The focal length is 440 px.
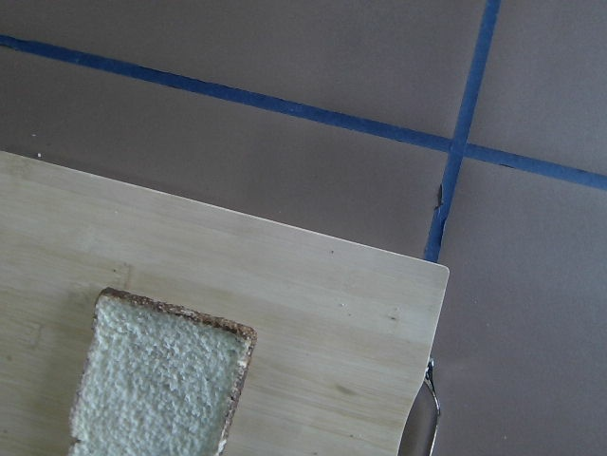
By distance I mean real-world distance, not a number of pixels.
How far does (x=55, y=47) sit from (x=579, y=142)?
0.39 m

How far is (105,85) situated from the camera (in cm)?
32.8

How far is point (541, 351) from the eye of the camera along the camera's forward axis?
313 mm

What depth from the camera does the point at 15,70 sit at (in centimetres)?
33.0

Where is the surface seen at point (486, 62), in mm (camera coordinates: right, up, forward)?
(133, 121, 322)

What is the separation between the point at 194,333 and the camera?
0.30m

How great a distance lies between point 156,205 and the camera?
1.035 feet

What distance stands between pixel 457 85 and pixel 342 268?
0.518 feet

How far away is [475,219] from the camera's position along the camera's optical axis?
0.32 metres

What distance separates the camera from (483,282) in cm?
31.5

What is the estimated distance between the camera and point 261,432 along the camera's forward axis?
30.4cm

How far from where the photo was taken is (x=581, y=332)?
0.31 meters

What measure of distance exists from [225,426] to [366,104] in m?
0.25

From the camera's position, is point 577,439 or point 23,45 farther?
point 23,45

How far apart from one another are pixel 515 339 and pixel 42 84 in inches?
15.59

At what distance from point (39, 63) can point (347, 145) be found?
241mm

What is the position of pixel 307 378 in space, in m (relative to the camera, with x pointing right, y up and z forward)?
(0.002, -0.106, 0.305)

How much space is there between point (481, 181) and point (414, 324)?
0.372 feet

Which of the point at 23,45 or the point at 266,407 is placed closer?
the point at 266,407

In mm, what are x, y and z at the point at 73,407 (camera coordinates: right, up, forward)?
(-160, -125, 303)
